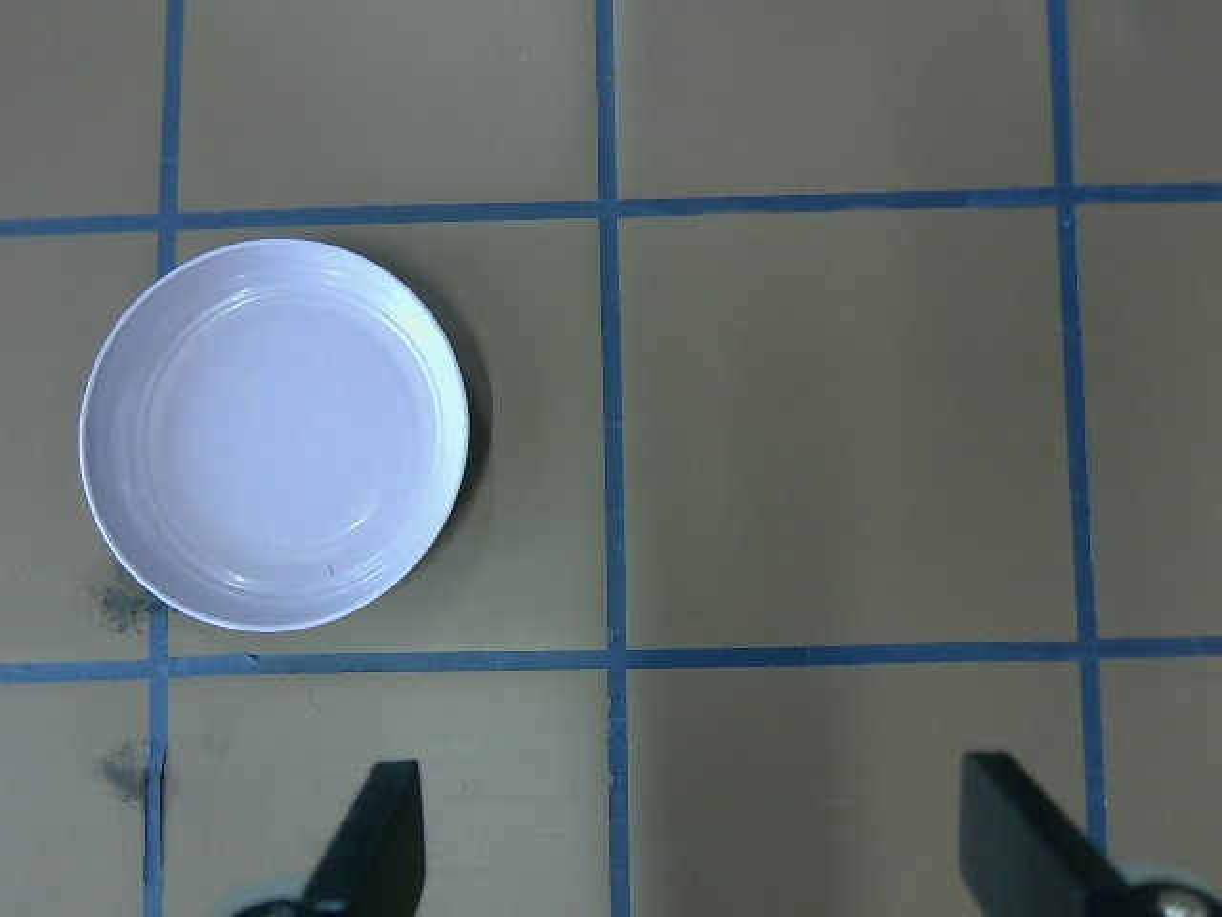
Does the plate have a width larger than 50 cm? True or false?
=> false
So how far away from us is the plate in this picture? Measure in centimetres. Tell me briefly.
=> Somewhere near 46.4 cm.
